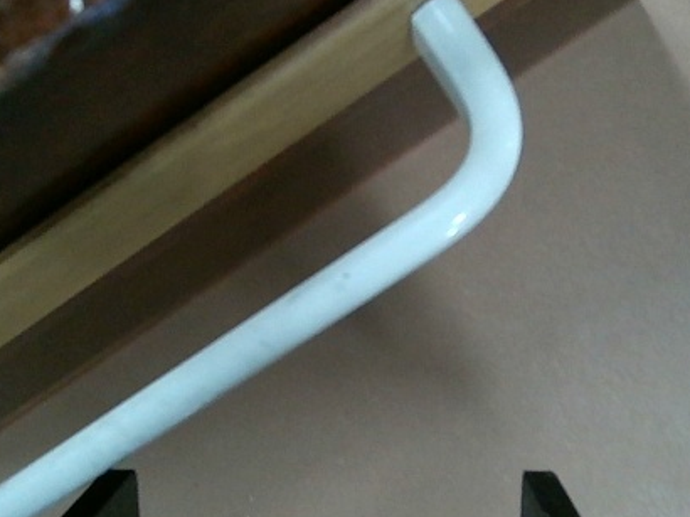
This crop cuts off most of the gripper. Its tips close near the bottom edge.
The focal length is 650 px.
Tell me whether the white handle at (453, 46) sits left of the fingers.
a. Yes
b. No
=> b
